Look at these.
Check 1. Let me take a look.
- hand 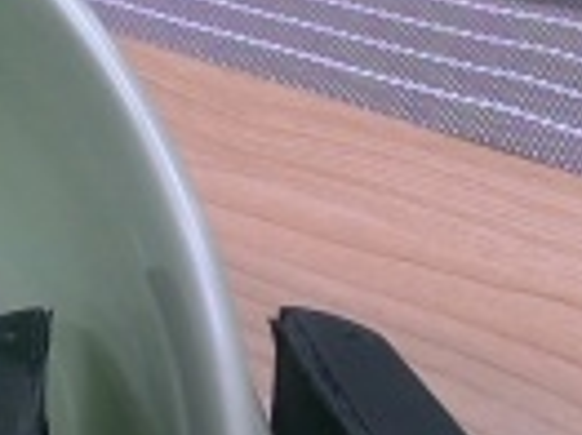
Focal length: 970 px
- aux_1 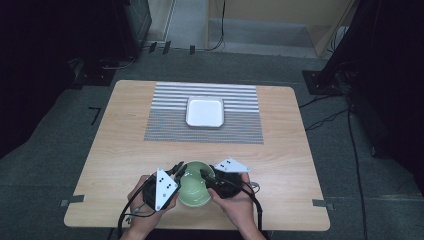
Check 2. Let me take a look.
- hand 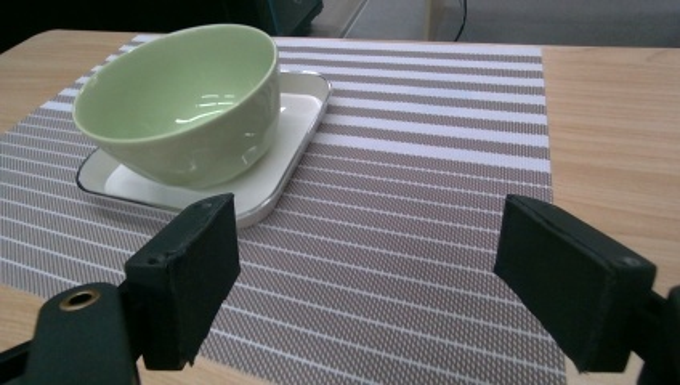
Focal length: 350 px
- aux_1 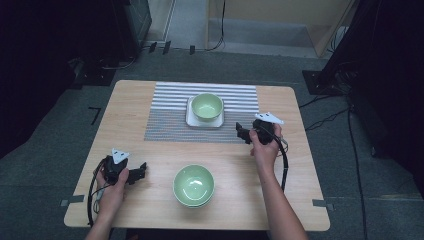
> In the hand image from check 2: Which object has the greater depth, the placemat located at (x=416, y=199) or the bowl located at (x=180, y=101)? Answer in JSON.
{"estimate": "bowl"}
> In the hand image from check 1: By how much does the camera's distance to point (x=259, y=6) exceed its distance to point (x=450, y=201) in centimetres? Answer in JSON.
{"estimate_cm": 5.5}
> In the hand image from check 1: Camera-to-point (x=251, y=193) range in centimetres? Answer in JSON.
{"estimate_cm": 24.5}
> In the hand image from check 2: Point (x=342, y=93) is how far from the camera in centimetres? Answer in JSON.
{"estimate_cm": 28.9}
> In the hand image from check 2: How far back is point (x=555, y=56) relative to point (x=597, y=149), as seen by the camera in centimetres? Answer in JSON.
{"estimate_cm": 7.0}
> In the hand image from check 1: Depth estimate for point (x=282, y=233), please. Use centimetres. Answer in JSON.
{"estimate_cm": 23.6}
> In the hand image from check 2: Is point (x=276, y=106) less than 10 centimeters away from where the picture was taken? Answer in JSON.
{"estimate": false}
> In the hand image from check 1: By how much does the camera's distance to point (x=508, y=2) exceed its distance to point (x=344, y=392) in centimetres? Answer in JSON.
{"estimate_cm": 20.9}
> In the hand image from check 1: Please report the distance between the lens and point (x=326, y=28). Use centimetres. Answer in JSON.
{"estimate_cm": 28.7}
